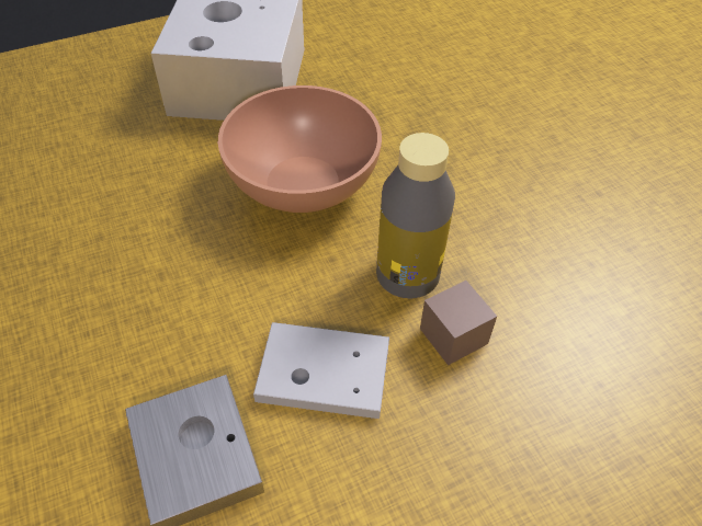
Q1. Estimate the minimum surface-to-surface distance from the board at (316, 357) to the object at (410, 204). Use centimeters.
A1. 4 centimetres

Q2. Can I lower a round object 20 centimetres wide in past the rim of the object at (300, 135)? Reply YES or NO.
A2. NO

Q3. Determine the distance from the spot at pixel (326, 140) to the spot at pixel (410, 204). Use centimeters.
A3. 18 centimetres

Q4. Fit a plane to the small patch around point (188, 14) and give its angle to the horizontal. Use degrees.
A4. 0°

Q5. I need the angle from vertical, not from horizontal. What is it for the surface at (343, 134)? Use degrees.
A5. 37°

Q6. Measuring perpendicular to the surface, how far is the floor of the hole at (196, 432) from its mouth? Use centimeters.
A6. 1 centimetre

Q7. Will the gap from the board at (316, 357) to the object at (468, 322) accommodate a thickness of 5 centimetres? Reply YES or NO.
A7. NO

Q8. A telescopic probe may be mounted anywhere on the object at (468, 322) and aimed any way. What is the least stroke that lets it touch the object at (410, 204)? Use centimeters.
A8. 2 centimetres

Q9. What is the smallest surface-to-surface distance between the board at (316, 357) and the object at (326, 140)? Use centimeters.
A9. 9 centimetres

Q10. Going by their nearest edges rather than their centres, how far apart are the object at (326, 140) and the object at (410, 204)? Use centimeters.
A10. 4 centimetres

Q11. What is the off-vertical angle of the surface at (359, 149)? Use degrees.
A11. 37°

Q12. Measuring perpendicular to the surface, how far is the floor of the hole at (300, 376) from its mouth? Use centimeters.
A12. 1 centimetre

